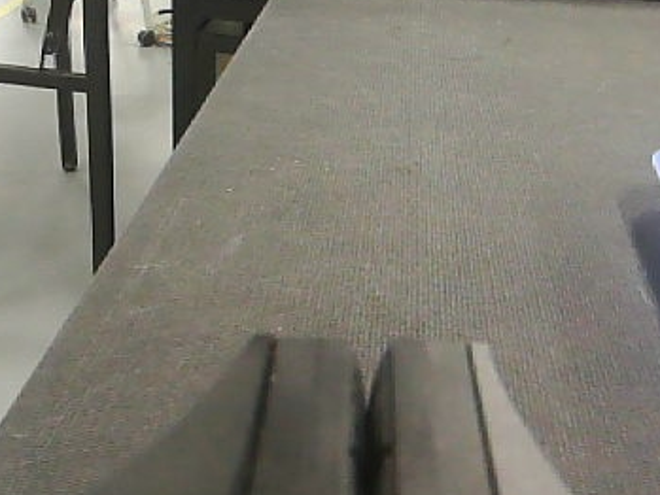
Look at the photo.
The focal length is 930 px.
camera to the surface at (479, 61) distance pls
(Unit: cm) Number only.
76
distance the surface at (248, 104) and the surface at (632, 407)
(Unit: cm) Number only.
36
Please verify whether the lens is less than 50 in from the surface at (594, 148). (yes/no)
yes
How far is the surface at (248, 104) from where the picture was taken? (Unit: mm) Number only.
633
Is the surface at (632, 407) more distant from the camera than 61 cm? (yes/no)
no
